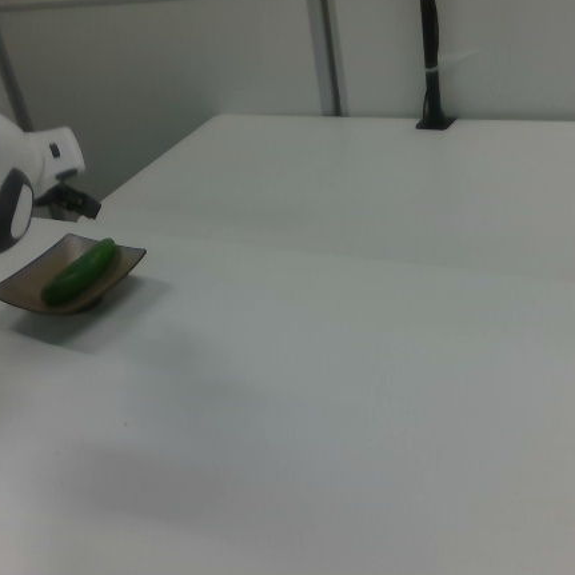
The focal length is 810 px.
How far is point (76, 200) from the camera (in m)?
1.226
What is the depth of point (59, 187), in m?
1.202
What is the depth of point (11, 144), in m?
1.021
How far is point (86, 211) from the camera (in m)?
1.243
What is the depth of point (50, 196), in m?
1.193
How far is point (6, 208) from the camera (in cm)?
102.0
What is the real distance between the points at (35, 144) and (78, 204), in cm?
13.7
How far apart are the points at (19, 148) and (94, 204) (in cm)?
24.1
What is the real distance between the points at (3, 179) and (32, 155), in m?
0.081
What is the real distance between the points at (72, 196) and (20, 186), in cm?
19.3
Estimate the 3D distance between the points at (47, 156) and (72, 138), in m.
0.046
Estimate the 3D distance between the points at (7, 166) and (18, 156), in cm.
2.4
